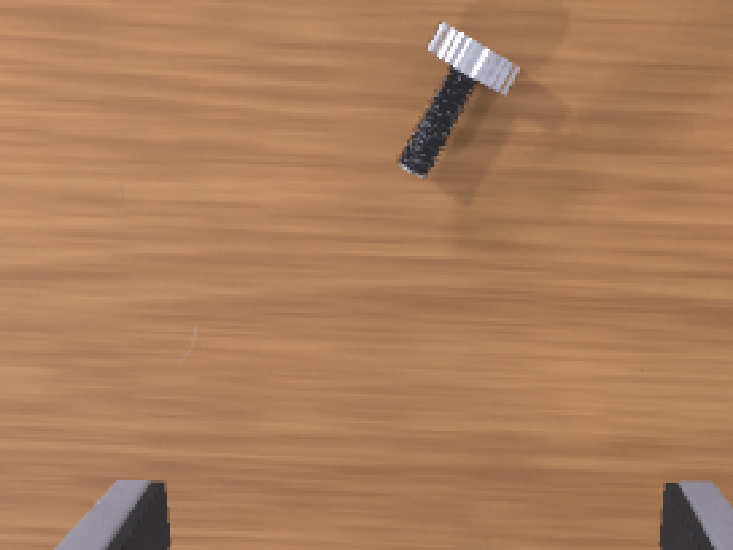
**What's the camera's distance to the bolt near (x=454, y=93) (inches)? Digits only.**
7.2

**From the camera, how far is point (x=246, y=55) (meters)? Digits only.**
0.197

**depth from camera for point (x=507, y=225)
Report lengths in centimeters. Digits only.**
20.0

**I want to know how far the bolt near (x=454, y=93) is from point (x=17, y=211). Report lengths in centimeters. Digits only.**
10.3

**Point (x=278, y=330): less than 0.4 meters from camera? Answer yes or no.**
yes

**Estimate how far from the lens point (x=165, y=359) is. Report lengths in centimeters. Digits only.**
21.7

